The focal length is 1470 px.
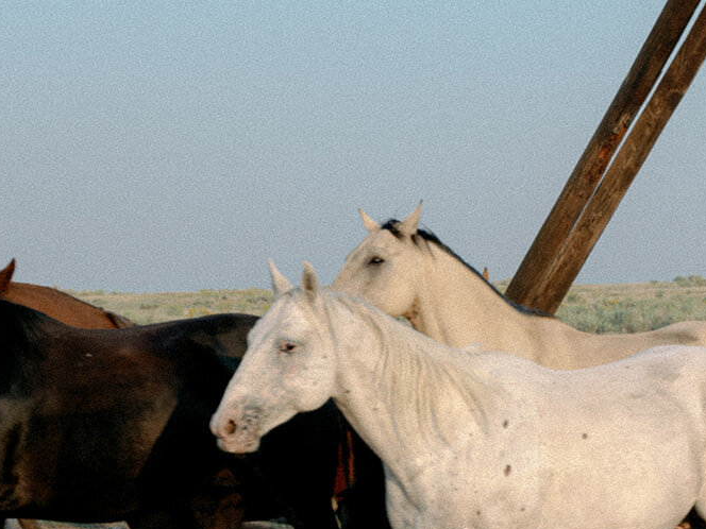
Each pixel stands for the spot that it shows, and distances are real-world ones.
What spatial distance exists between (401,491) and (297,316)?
2.51ft

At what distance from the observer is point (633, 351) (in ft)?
23.4

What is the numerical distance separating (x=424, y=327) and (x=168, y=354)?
1.30 meters

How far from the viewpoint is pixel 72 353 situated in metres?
6.06

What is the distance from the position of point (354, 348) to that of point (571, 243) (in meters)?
4.07

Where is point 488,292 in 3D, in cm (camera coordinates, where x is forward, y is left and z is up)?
(705, -65, -14)

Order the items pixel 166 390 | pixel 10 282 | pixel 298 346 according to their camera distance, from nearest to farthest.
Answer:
pixel 298 346 → pixel 166 390 → pixel 10 282

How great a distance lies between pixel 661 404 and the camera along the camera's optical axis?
5.48 m

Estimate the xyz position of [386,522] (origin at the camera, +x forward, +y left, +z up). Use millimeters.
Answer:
(6670, -153, -1181)

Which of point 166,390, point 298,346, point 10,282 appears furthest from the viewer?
point 10,282

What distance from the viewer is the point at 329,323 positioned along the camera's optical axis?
5.04 m

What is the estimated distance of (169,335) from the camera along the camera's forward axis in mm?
6347

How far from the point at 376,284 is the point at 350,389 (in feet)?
5.75

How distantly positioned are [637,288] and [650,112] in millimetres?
54627

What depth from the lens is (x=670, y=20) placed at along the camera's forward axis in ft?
29.8

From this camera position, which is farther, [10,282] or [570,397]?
[10,282]

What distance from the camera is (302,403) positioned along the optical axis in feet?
16.4

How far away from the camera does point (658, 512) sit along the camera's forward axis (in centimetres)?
532

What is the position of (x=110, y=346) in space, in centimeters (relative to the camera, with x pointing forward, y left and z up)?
(617, 101, -35)

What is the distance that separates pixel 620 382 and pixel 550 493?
1.99ft

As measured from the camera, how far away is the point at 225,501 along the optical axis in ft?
20.4

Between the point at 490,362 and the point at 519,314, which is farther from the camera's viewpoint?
the point at 519,314
